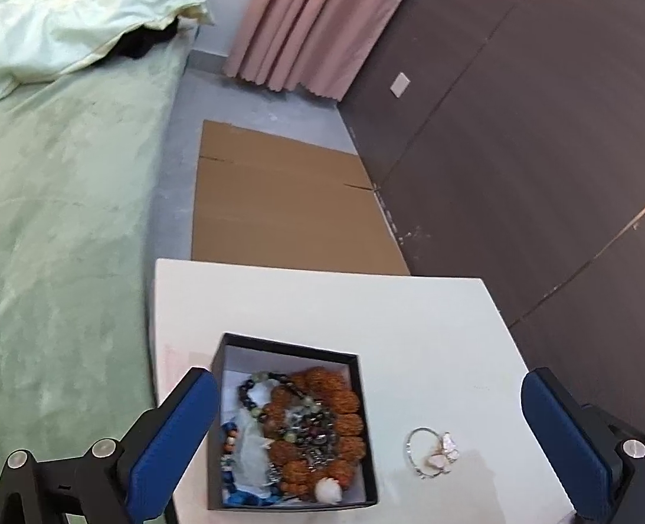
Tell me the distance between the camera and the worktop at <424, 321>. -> Close to 16.0 inches.
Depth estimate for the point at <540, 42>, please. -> Looks like 28.9 inches.
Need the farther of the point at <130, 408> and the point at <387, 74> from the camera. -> It's the point at <387, 74>.
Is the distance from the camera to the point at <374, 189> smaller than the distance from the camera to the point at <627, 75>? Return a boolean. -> false
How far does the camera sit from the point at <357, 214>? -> 49.1 inches or so.
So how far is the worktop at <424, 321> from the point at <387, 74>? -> Best guess: 52.2 inches.
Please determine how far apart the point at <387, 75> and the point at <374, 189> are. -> Straight line: 20.4 inches.
